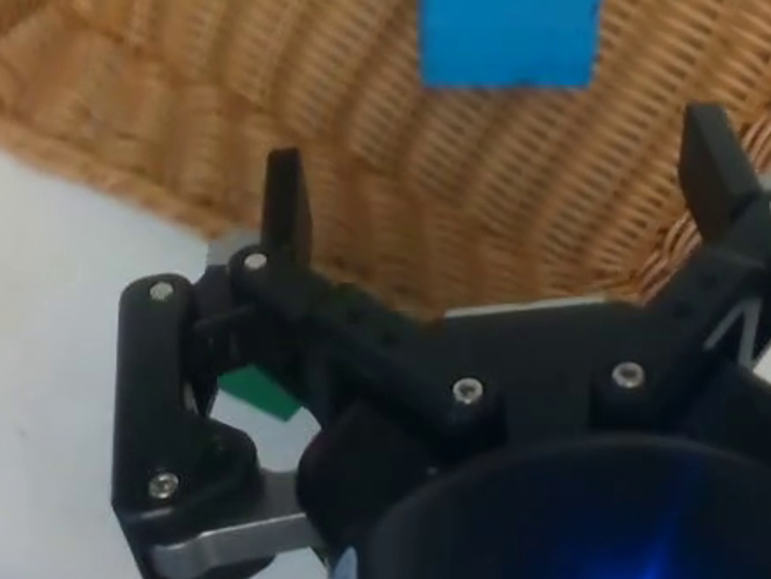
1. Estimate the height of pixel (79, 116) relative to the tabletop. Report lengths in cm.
4.9 centimeters.
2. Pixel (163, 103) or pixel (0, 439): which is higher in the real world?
Pixel (163, 103).
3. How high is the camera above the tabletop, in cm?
36.5 centimeters.
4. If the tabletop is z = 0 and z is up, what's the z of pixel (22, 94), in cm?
5.1 centimeters.
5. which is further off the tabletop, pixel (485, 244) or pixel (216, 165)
Pixel (216, 165).
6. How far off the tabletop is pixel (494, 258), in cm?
2.4 centimeters.
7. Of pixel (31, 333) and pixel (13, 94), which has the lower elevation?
Pixel (31, 333).
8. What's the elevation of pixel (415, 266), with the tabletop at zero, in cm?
4.5 centimeters.
